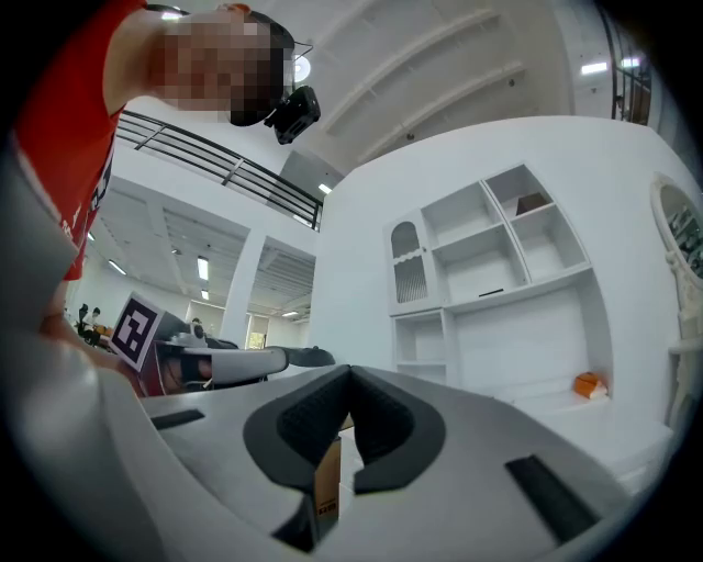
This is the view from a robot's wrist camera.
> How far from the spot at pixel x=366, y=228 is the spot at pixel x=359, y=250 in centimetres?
27 centimetres
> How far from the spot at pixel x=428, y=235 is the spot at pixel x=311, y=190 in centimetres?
358 centimetres
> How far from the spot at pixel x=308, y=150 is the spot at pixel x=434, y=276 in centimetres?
368 centimetres
